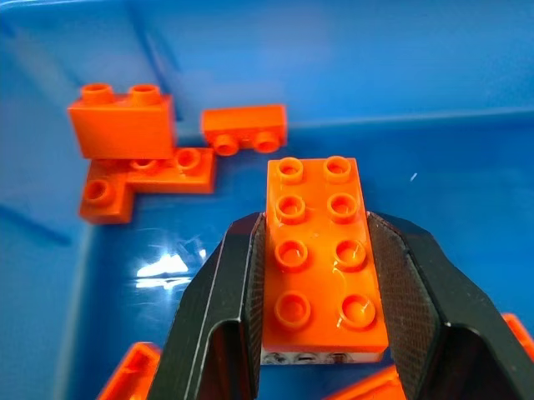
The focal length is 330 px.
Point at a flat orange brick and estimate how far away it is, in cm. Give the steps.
Pixel: (321, 251)
Edges: (325, 158), (325, 362)
Apparent span = 362 - 158 = 204 px
Physical span ≈ 6.4 cm
Distance = focal length × physical span / apparent span = 330 × 6.4 / 204 = 10.4 cm
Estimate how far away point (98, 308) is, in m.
0.115
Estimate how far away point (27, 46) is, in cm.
9.8
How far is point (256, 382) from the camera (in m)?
0.068
